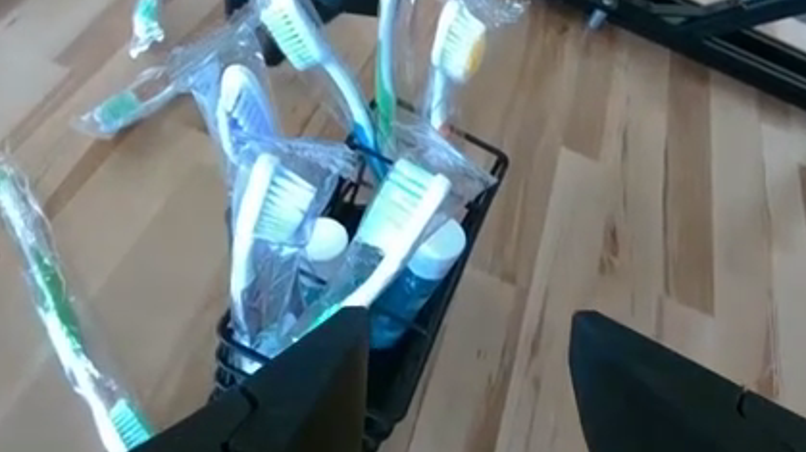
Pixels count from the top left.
camera to the toothbrush at [456, 56] distance pls
In centimetres, please.
Answer:
22.6
Any idea how wide the toothbrush at [456, 56] is? In centimetres, please.
Answer:
1.7
